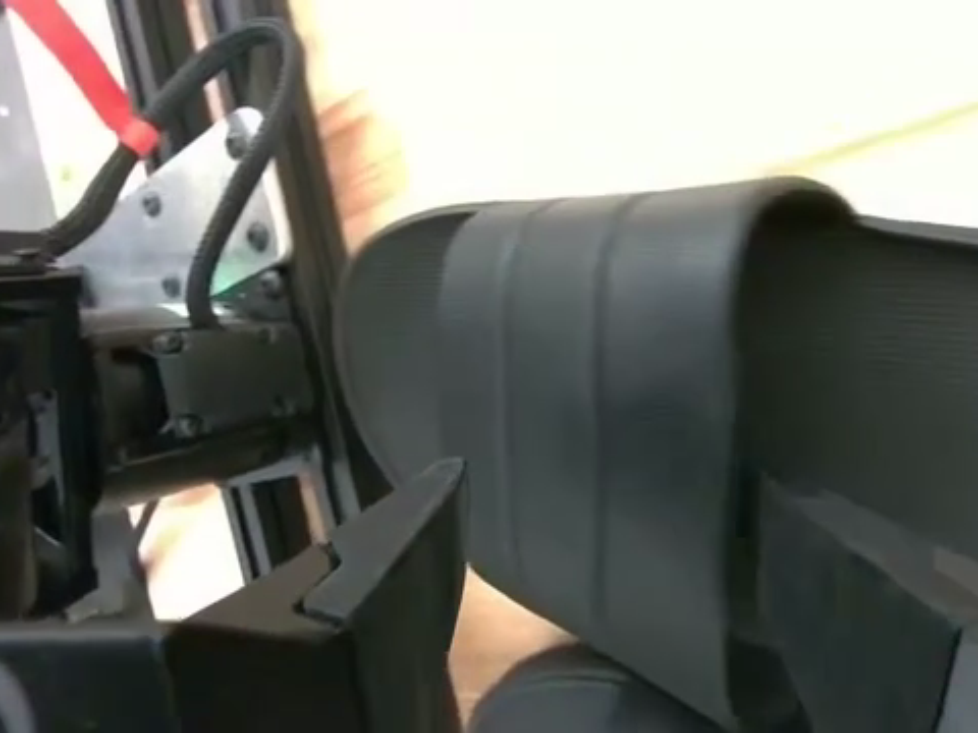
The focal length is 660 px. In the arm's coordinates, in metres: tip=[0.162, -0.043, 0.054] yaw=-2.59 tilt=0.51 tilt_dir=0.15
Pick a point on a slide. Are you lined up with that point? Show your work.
Slide: pixel (663, 408)
Where the gripper would land: (621, 477)
Error right in the image: about 0.008 m
Error up in the image: about 0.014 m
Image right, in the arm's axes = (cos(yaw), sin(yaw)) = (cos(-2.59), sin(-2.59)) = (-0.852, -0.524)
Image up, in the arm's axes = (-sin(yaw), cos(yaw)) = (0.524, -0.852)
Move = error right * image right + error up * image up = 0.008 * (-0.852, -0.524) + 0.014 * (0.524, -0.852) = (0.001, -0.016) m
Target = tip + move = (0.162, -0.043) + (0.001, -0.016) = (0.163, -0.059) m
Length of the move = sqrt(0.001^2 + (-0.016)^2) = 0.016 m
Lined up (within 0.02 m)? 0.016 < 0.02, so yes
